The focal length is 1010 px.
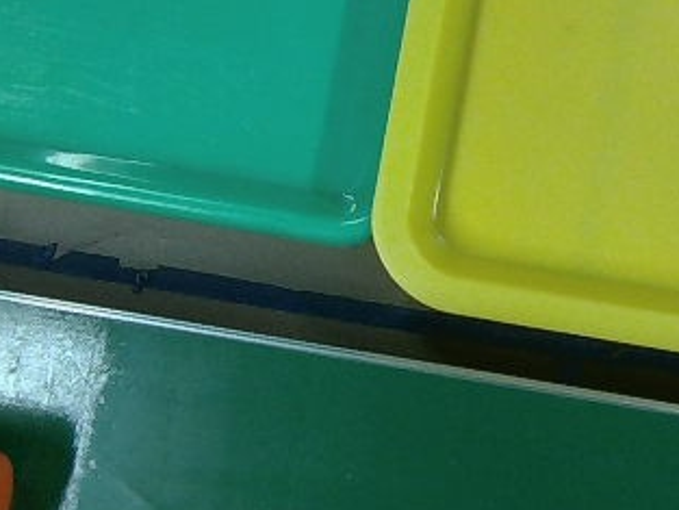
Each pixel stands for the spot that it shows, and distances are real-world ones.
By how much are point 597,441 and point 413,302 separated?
105 millimetres

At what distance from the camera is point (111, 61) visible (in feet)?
1.402

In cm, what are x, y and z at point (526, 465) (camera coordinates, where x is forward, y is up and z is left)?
(34.5, -7.3, -6.4)

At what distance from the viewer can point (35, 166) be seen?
41.5 centimetres

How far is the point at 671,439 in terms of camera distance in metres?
0.339

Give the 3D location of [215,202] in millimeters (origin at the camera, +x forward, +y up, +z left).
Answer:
(399, 20, 47)

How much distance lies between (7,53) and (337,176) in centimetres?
14.3

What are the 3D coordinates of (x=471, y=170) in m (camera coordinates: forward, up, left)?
(0.411, 0.035, -0.054)

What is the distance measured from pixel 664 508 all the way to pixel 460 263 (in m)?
0.122

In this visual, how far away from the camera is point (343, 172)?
0.417m

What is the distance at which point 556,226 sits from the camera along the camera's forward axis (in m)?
0.408

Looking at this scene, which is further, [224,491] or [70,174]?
[70,174]

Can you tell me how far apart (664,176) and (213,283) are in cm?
19.1

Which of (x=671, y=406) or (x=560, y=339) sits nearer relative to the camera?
(x=671, y=406)

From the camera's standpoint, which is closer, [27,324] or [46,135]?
[27,324]

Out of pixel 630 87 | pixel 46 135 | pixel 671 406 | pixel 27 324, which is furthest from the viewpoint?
pixel 46 135

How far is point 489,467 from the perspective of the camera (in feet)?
1.135

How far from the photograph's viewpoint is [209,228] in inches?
16.73

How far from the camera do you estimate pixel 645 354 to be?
1.323 feet

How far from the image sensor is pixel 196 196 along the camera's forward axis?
1.320 ft

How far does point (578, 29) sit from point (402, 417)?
0.177 m

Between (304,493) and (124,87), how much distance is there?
0.602 ft

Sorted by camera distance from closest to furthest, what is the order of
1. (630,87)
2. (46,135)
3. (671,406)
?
(671,406) → (630,87) → (46,135)
